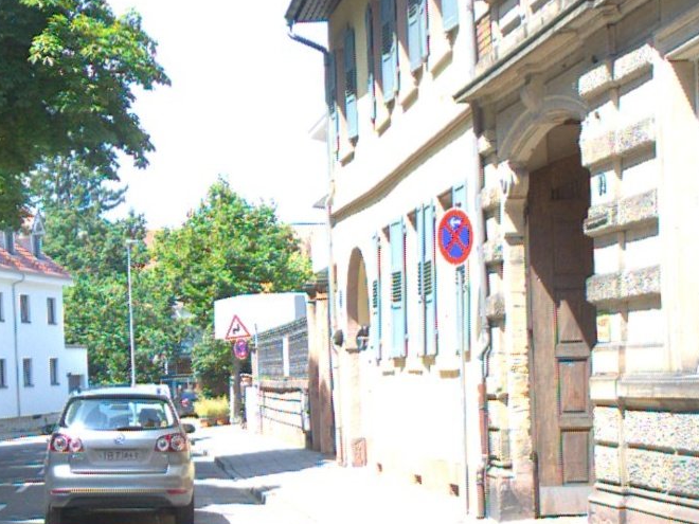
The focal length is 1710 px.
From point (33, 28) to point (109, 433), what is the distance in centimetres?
1313

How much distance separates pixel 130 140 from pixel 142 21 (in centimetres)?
225

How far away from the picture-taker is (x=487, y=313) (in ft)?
59.2

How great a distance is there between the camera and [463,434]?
66.5 ft

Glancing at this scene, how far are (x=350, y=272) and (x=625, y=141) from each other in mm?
16587

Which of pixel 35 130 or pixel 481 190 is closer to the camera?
pixel 481 190

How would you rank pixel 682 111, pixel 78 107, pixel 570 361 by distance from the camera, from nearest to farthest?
pixel 682 111
pixel 570 361
pixel 78 107

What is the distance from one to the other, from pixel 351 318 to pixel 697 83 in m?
18.1

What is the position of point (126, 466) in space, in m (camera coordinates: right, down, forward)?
(-2.43, 2.13, 18.48)

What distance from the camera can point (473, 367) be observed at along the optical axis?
1932cm

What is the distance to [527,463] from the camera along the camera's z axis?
17603 millimetres

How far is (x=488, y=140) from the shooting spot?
58.3 ft

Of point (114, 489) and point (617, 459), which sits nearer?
point (617, 459)

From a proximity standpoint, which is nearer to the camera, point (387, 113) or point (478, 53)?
point (478, 53)

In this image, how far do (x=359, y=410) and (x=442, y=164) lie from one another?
10.1 meters

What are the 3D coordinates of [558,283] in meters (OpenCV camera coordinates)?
(2.12, 0.21, 17.76)

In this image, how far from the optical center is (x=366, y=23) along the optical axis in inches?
1098

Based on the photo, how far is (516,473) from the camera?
693 inches

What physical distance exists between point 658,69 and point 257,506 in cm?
1335

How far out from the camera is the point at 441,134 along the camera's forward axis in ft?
68.6

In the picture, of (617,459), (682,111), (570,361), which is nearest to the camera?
(682,111)

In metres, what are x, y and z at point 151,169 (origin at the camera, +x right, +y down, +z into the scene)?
(-3.66, -1.63, 31.69)

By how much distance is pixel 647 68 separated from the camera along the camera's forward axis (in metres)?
13.1
